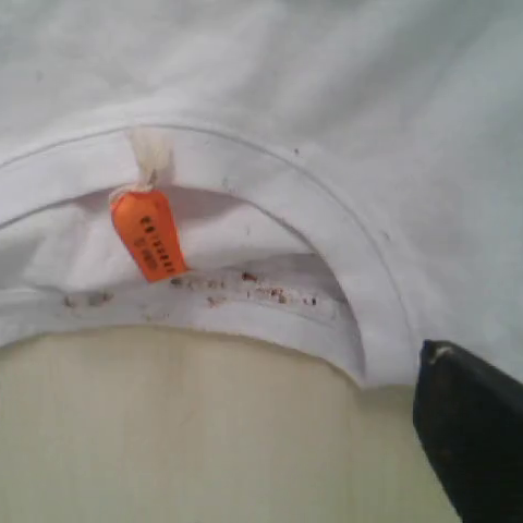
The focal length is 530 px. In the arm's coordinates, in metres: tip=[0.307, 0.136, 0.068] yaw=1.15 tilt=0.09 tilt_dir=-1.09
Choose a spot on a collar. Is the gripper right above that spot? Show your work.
Collar: pixel (183, 163)
Where the gripper would land: (219, 224)
Gap right in the picture ≈ -0.013 m
Gap up in the picture ≈ 0.023 m
Picture right, in the arm's axes = (cos(yaw), sin(yaw)) = (cos(1.15), sin(1.15)) = (0.408, 0.913)
Picture up, in the arm's axes = (-sin(yaw), cos(yaw)) = (-0.913, 0.408)
Move = gap right * picture right + gap up * picture up = -0.013 * (0.408, 0.913) + 0.023 * (-0.913, 0.408) = (-0.026, -0.002) m
New position = tip + move = (0.307, 0.136) + (-0.026, -0.002) = (0.281, 0.134) m
Distance to move = sqrt((-0.026)^2 + (-0.002)^2) = 0.026 m
Lined up (within 0.02 m)? 0.026 >= 0.02, so no
